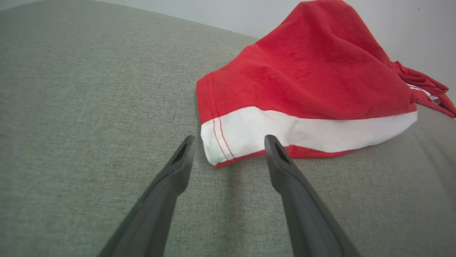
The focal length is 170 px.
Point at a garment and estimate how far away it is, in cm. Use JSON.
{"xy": [311, 88], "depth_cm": 18.1}
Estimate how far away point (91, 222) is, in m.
0.094
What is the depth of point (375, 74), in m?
0.174
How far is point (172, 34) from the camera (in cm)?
25.4
